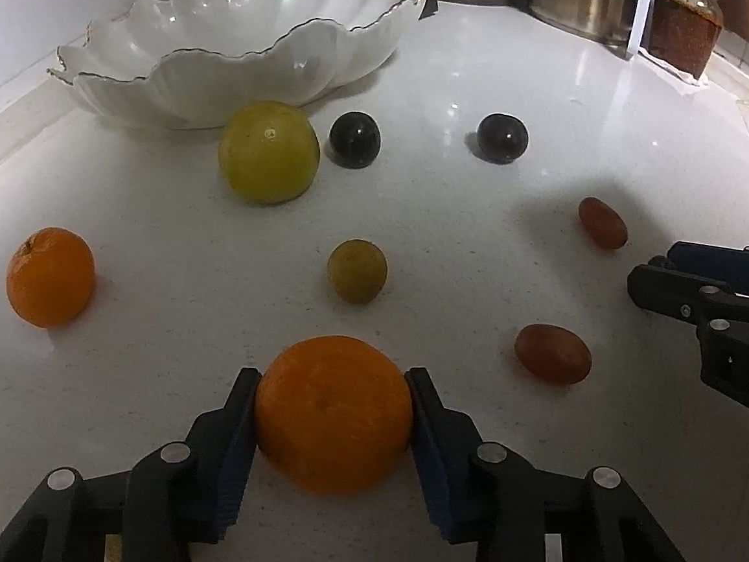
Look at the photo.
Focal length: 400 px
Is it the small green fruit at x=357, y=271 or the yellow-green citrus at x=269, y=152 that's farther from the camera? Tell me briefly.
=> I think the yellow-green citrus.
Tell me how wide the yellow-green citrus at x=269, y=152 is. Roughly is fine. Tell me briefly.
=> Maybe 0.05 metres.
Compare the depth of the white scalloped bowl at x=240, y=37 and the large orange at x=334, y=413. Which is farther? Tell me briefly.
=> The white scalloped bowl is further.
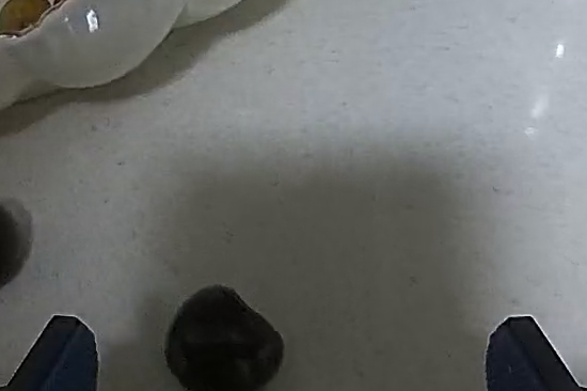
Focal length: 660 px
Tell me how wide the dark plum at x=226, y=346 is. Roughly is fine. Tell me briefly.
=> Maybe 0.03 metres.
